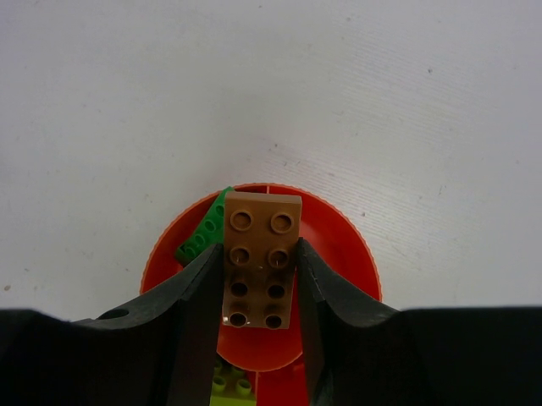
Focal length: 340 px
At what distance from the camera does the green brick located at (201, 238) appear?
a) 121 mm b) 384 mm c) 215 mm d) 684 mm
c) 215 mm
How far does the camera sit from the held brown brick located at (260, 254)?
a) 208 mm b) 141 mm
b) 141 mm
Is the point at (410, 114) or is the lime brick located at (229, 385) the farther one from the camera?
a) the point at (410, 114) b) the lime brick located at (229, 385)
a) the point at (410, 114)
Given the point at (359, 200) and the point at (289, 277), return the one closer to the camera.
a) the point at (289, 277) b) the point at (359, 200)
a) the point at (289, 277)
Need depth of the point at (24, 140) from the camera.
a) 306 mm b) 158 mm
a) 306 mm
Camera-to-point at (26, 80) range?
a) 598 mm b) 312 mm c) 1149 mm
b) 312 mm
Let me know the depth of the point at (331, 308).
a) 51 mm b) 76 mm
b) 76 mm
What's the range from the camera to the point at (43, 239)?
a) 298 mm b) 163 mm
a) 298 mm
